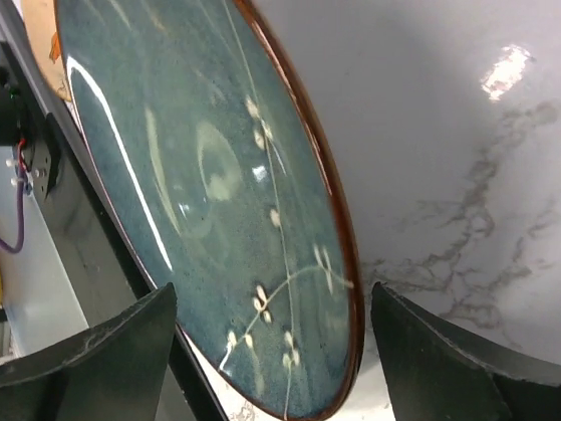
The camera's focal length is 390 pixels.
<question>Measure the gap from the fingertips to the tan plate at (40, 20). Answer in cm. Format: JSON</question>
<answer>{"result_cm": 32.2}</answer>
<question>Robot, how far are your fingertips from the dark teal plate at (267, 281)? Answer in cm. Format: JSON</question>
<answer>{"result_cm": 2.5}</answer>
